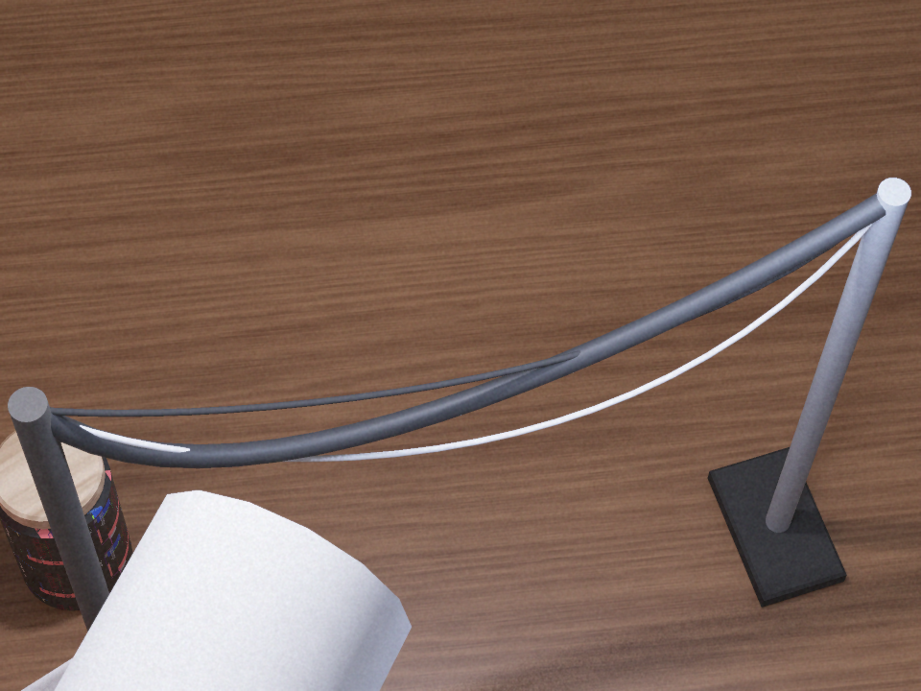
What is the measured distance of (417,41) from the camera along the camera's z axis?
1615 millimetres

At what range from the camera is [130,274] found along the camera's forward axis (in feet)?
5.003

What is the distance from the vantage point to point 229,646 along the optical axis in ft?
2.487

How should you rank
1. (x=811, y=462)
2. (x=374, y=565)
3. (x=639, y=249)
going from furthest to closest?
(x=639, y=249) > (x=374, y=565) > (x=811, y=462)

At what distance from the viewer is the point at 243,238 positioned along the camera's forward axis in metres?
1.539

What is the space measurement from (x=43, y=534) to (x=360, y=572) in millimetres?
562

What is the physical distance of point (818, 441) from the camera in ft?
4.322

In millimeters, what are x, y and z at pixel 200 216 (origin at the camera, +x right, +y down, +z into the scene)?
(-175, -87, 1546)

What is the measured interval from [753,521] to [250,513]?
70.3 centimetres

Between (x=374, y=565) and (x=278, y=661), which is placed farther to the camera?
(x=374, y=565)

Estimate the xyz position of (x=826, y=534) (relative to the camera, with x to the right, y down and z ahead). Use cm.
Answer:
(22.8, 11.7, 143.1)

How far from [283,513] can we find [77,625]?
0.475 feet

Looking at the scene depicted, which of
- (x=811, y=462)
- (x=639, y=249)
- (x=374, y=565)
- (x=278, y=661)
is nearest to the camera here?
(x=278, y=661)

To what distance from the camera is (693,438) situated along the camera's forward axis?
1476 millimetres

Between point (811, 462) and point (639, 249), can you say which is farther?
point (639, 249)

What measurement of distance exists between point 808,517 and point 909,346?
15.2 centimetres

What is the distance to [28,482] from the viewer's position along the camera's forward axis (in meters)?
1.301

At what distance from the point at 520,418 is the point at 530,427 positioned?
0.295m

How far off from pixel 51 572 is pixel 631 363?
0.401 meters

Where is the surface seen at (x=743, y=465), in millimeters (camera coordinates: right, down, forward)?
(179, 76, 1451)

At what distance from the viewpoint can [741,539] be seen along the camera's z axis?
142.9cm

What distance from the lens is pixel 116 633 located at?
30.29 inches
